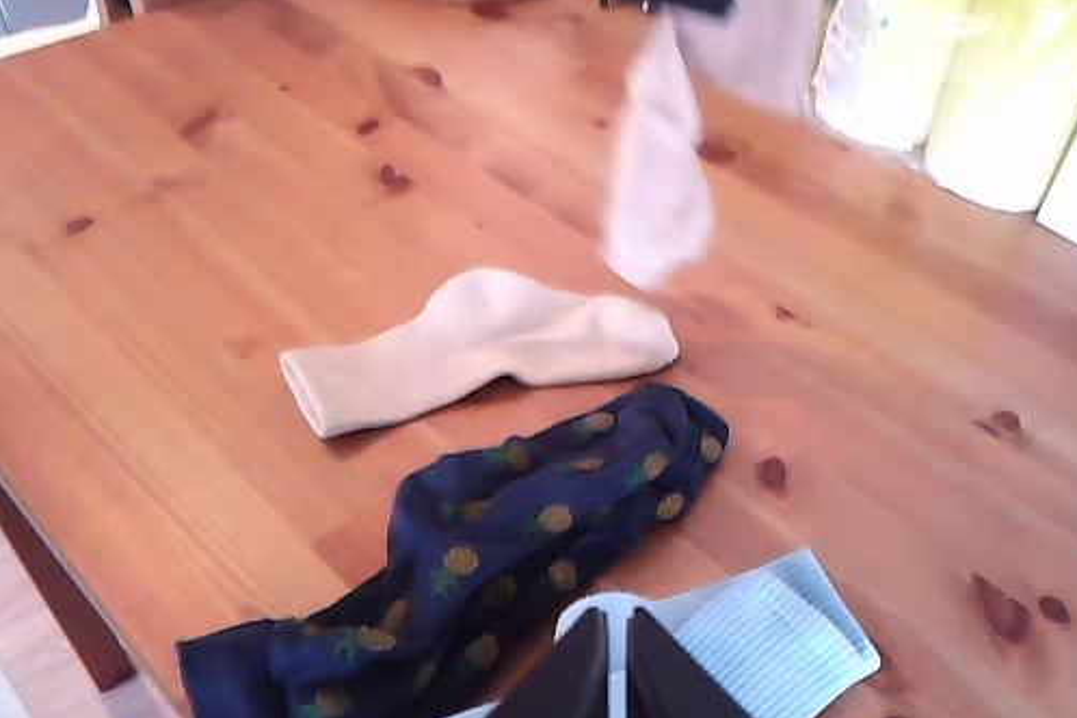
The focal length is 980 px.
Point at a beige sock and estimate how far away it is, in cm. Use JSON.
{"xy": [487, 325], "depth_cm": 56.4}
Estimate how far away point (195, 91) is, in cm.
76.0
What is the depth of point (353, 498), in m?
0.497
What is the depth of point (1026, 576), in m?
0.489
